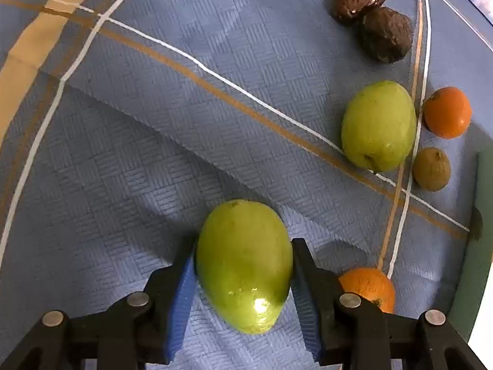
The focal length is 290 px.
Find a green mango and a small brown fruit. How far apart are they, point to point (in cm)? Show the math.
Green mango: at (244, 263), depth ≈ 9.5 cm
Small brown fruit: at (431, 168), depth ≈ 14.3 cm
Gap across the image ≈ 11.5 cm
Depth gap = 14.3 - 9.5 = 4.8 cm
Distance = sqrt(gap across the image^2 + depth gap^2) = sqrt(11.5^2 + 4.8^2) = 12.5 cm
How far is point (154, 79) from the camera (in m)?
0.129
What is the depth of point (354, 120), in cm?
12.9
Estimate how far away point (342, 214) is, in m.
0.142
